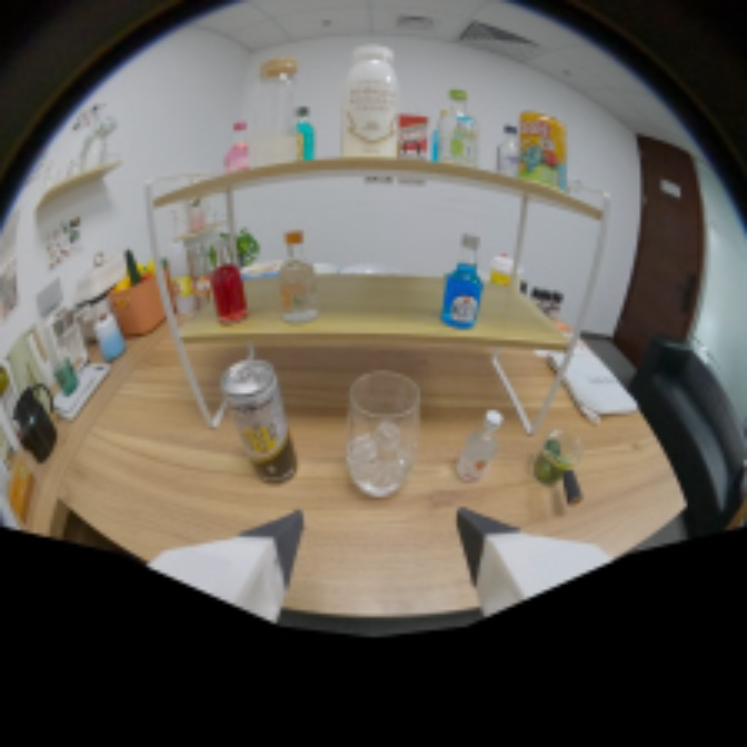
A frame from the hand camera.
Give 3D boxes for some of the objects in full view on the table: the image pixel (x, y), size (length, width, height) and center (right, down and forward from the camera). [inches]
silver beverage can: [251, 391], [2.0, 2.0, 5.7], [-4.5, 2.6, 11.4] in
clear drinking glass: [385, 408], [2.6, 2.5, 5.3], [0.3, 2.9, 11.4] in

